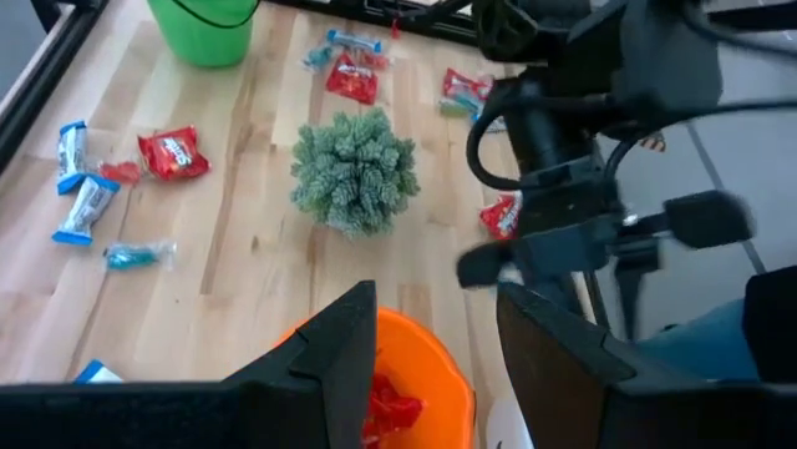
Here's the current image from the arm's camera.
Q1. In the horizontal range covered by the blue-and-white candy bar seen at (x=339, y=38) and the red candy packet seen at (x=172, y=157), is the blue-and-white candy bar at the left or right end?
A1. right

Q2. To decrease the gap between the red candy packet seen at (x=172, y=157) and the blue-and-white candy bar by moving only the red candy packet seen at (x=172, y=157), do I sweep it right or left in the image?
A2. right

Q3. Would the blue-and-white candy bar lead if the blue-and-white candy bar and the spiky green plant got reeled in toward the camera together?
A3. no

Q4. A scanner reads this picture one horizontal line at a time, beginning with the bottom line. Which of the spiky green plant or the blue-and-white candy bar does it reach first?
A4. the spiky green plant

